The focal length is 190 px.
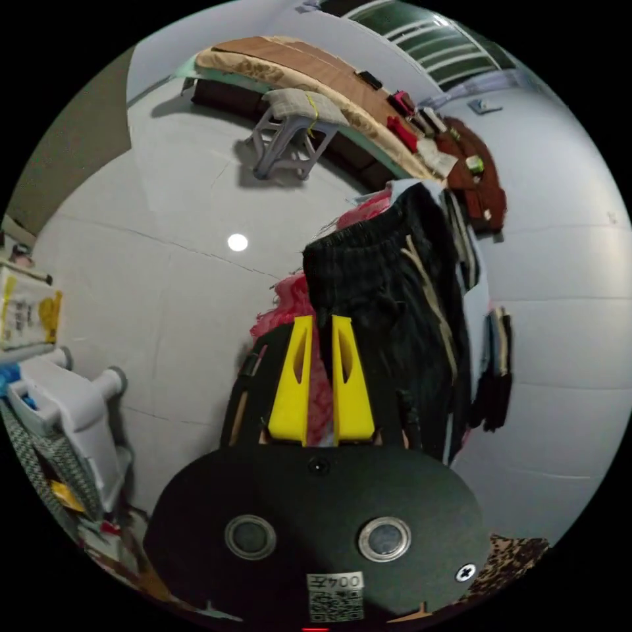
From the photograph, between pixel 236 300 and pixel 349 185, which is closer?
pixel 236 300

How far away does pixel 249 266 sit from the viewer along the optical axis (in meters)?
0.78

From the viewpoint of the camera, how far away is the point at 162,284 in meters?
0.58

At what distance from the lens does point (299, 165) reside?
83.7 centimetres

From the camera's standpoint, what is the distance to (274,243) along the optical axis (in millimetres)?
847

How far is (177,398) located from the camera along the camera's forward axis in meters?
0.58

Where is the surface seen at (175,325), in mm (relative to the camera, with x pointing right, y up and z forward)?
(-574, -9, 604)

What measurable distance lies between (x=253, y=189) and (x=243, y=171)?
0.488ft

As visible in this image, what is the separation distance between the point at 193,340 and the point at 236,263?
1.242 ft

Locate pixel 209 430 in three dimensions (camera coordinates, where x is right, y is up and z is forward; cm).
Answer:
(-47.0, -45.4, 62.8)

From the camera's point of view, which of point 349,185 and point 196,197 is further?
point 349,185

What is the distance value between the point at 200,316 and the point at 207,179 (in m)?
0.71

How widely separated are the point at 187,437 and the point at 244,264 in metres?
0.80

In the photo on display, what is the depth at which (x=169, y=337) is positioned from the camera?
0.59 m

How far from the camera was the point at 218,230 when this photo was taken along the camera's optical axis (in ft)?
2.32

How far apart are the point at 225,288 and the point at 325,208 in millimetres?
776

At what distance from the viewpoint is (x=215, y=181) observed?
69.3 cm

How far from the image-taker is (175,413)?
22.39 inches

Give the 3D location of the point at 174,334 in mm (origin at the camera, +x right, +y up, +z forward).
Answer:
(-576, -42, 602)

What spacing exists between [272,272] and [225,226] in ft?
1.03

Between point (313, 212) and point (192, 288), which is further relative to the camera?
point (313, 212)
